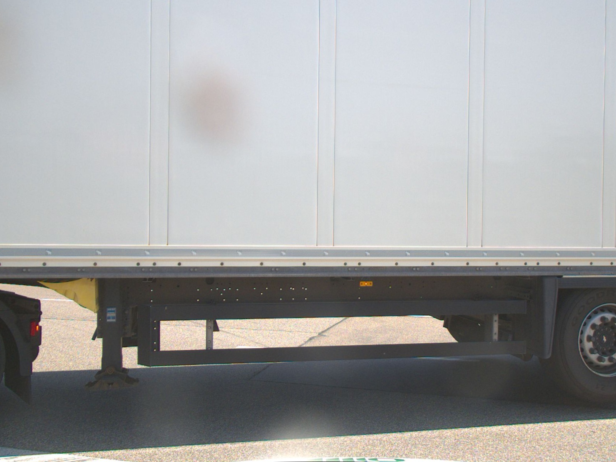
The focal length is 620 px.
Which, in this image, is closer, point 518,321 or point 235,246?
point 235,246

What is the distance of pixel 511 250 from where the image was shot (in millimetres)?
4921

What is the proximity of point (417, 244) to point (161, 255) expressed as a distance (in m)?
2.06

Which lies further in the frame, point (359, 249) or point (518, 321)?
point (518, 321)

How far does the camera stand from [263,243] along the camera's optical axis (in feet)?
16.0

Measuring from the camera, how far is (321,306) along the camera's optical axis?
23.4 ft

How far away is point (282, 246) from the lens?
4909 millimetres

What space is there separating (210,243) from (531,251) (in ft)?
8.36

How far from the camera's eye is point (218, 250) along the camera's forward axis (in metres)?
4.51

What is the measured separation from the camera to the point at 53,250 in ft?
14.1

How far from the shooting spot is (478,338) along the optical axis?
23.7ft

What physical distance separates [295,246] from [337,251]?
433 mm

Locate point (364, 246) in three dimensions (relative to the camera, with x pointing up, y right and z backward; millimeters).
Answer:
(-119, 456, -5022)

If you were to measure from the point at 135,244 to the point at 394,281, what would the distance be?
1.99 m

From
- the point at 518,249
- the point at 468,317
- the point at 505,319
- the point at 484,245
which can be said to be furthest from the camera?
the point at 468,317

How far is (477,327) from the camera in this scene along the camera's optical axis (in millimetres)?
6831

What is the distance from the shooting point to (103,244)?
15.3ft

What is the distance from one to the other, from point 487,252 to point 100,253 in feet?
9.52

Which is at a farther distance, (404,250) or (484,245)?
(484,245)

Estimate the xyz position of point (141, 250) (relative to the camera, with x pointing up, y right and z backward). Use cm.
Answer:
(-13, -118, -442)

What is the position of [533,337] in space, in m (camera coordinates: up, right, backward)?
(-0.84, 1.87, -5.12)

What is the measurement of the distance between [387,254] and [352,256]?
26cm

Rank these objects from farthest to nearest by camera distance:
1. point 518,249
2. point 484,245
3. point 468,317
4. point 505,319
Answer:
point 468,317
point 505,319
point 484,245
point 518,249
